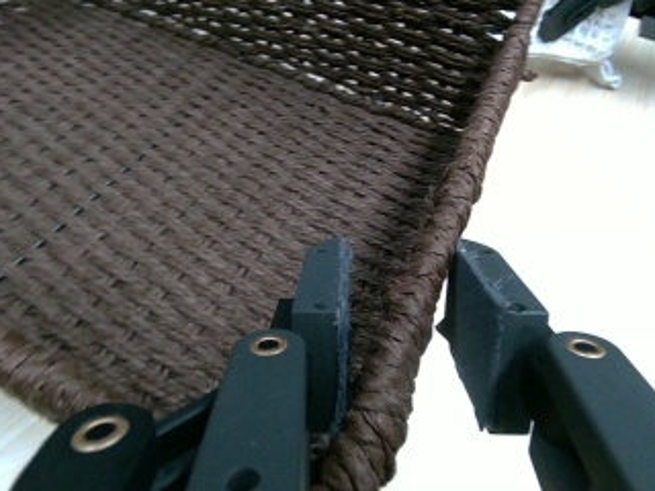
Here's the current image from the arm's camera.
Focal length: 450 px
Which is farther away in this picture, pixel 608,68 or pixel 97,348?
Pixel 608,68

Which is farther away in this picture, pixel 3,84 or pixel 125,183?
Pixel 3,84

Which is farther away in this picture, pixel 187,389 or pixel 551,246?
Pixel 551,246

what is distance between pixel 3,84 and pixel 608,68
44.0 centimetres

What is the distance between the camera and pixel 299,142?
26.7 centimetres

